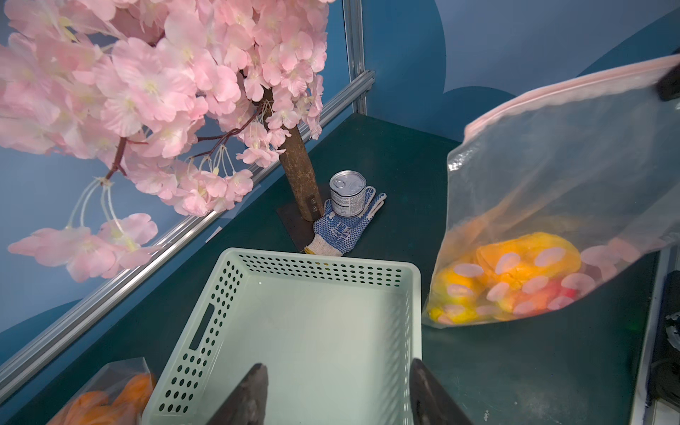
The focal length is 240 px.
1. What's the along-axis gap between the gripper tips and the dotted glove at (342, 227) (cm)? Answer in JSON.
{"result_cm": 37.7}
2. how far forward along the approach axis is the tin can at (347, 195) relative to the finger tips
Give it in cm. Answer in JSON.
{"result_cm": 38.1}
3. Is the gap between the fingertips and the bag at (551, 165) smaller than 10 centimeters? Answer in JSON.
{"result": false}
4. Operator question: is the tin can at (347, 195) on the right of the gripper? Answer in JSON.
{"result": true}
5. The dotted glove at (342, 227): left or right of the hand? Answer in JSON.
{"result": "right"}
